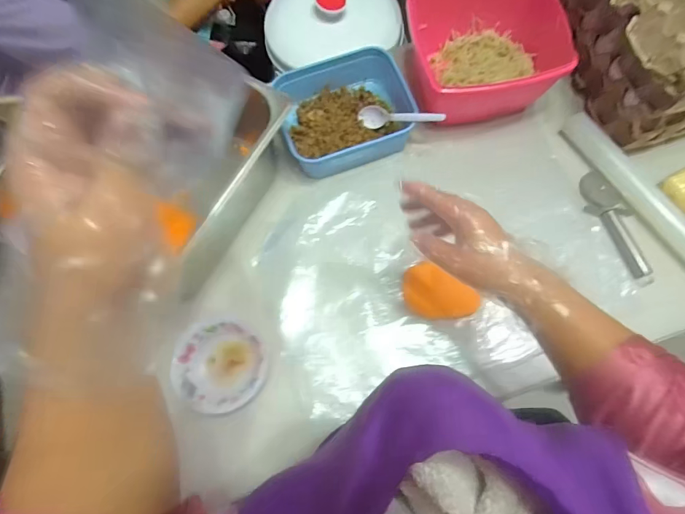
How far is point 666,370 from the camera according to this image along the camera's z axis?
0.29m

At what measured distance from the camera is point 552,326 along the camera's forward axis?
1.066 ft

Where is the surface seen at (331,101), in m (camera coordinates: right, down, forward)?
(-0.017, -0.253, 0.660)

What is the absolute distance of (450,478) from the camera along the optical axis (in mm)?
186

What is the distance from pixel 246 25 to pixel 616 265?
3.834 ft

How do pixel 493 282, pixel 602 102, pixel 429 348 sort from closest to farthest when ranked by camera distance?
pixel 493 282 < pixel 429 348 < pixel 602 102

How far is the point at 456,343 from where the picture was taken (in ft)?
1.83

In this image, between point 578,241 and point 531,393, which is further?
point 578,241

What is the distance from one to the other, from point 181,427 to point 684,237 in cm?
71.4

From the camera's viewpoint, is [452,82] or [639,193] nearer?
[639,193]

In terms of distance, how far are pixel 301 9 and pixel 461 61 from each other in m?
0.33

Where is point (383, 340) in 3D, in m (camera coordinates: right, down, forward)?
(0.057, 0.116, 0.554)

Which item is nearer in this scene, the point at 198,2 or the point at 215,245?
the point at 215,245

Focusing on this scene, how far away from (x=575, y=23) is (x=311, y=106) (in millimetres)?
428

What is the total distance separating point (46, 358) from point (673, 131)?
0.79 m

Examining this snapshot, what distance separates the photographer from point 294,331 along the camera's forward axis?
0.56m

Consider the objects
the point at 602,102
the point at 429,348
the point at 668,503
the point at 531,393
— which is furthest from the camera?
the point at 602,102

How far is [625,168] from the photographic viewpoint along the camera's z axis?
1.861ft

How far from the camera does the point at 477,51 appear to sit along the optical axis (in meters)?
0.66

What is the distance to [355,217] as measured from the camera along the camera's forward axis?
2.014ft

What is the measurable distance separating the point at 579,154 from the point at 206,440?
67.5 cm

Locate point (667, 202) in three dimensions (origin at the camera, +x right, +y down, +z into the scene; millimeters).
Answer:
(460, -77, 545)

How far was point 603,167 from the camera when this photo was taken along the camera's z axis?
0.59m
